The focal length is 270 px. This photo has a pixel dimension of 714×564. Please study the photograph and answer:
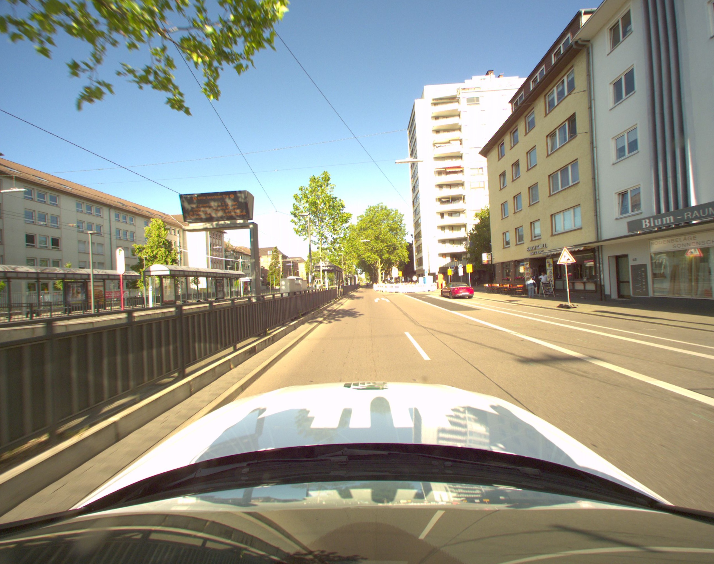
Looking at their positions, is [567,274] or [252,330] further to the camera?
[567,274]

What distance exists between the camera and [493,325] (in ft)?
29.1

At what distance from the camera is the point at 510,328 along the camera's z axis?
8.35m

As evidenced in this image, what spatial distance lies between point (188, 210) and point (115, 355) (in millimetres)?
4831

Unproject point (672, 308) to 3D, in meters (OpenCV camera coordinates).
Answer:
(12.35, 1.10, 10.63)

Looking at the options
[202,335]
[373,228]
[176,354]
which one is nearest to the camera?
[176,354]

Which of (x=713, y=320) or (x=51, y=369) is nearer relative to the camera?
(x=51, y=369)

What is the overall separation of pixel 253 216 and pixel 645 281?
659 inches

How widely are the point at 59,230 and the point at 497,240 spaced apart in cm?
6041

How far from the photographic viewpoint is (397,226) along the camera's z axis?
5983cm

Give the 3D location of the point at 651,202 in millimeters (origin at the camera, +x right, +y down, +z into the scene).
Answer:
(12704, -3359, 11729)

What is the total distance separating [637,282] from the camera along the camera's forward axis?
1268 centimetres

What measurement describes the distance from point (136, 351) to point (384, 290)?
3922 cm

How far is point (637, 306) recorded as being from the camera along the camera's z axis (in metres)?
11.7

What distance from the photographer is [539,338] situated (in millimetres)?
6903

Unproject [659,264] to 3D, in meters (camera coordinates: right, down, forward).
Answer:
(13.22, -0.69, 11.87)

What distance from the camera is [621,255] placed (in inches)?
538

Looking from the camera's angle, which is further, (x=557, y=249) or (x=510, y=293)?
(x=510, y=293)

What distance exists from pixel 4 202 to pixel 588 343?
59023 mm

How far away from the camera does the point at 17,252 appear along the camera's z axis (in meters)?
35.2

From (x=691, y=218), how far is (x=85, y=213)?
67374mm

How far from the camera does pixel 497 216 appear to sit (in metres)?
26.0

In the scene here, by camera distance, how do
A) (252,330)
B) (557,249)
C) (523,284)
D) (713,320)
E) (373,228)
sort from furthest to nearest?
1. (373,228)
2. (523,284)
3. (557,249)
4. (713,320)
5. (252,330)
